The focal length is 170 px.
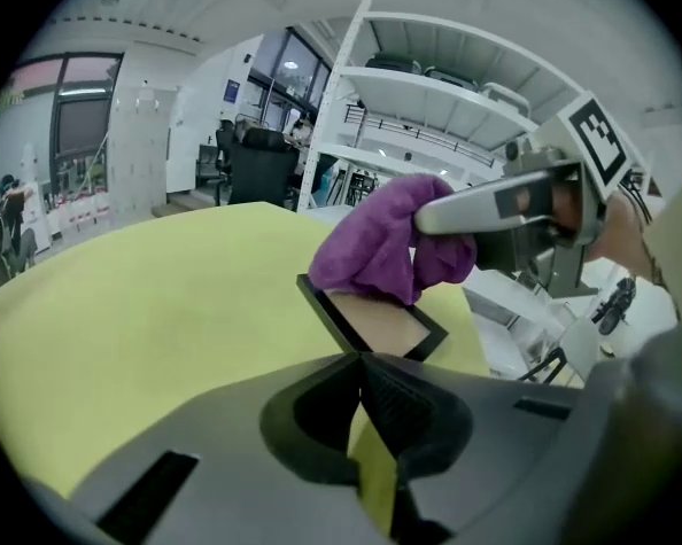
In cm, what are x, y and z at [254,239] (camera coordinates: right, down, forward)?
(-15.2, -5.8, 28.6)

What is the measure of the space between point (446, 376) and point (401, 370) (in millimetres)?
22

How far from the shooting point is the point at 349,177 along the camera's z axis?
1327mm

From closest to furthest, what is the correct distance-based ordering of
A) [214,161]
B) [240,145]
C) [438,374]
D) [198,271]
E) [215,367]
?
[438,374] < [215,367] < [198,271] < [240,145] < [214,161]

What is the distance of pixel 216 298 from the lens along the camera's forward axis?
15.8 centimetres

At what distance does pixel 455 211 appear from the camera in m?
0.100

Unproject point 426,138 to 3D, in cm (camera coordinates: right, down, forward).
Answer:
(304.7, -493.1, 492.2)

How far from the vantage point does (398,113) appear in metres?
0.896

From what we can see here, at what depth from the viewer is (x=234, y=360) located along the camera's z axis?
0.375 ft

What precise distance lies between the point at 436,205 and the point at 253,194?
157.3 centimetres

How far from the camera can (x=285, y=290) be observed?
0.199 meters

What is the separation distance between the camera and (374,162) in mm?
711

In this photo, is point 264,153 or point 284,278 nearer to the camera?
point 284,278

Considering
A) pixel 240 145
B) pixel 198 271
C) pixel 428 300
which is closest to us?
pixel 198 271

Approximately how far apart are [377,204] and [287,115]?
601.7 cm

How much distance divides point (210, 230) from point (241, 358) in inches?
10.40

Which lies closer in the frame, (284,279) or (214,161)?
(284,279)

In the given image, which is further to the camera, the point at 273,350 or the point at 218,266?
the point at 218,266

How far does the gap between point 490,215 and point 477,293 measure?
36.47 inches

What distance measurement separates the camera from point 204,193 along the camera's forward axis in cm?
222.5

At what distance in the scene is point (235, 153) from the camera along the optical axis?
111.3cm

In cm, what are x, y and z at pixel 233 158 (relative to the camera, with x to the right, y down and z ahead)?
(-86.8, -89.7, 112.4)

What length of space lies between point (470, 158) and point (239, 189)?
7395 millimetres
